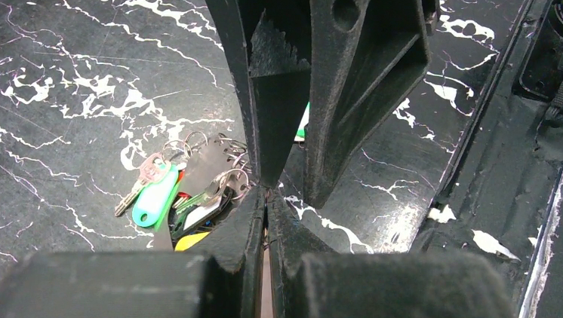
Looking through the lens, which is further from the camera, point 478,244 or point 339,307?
point 478,244

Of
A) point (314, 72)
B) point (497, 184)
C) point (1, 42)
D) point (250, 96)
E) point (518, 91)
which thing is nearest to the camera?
point (314, 72)

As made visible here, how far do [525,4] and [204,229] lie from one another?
1.160ft

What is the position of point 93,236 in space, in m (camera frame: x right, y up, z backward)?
(-0.131, -0.054, -0.222)

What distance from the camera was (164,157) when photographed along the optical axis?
24.6cm

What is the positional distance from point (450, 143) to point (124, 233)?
248 millimetres

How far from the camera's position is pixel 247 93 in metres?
0.135

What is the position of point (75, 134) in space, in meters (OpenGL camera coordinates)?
(-0.165, 0.020, -0.254)

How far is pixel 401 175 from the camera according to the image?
0.789ft

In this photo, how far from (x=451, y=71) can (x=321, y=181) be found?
213mm

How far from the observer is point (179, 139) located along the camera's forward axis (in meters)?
0.252

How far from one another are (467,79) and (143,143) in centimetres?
27.0

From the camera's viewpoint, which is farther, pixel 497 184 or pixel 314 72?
pixel 497 184

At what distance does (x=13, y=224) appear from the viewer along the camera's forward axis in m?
0.224

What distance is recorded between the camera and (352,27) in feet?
0.311

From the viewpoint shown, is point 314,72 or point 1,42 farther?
point 1,42

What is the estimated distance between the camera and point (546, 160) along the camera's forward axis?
0.247m

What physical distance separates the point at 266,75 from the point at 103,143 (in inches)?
6.94

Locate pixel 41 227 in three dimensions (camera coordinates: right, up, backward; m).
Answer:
(-0.170, -0.048, -0.224)

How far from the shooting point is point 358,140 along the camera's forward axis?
0.456ft

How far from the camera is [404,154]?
247 millimetres

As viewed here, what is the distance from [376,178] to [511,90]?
145mm

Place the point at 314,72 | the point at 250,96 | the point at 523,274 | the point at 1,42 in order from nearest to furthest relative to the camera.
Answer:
1. the point at 314,72
2. the point at 250,96
3. the point at 523,274
4. the point at 1,42
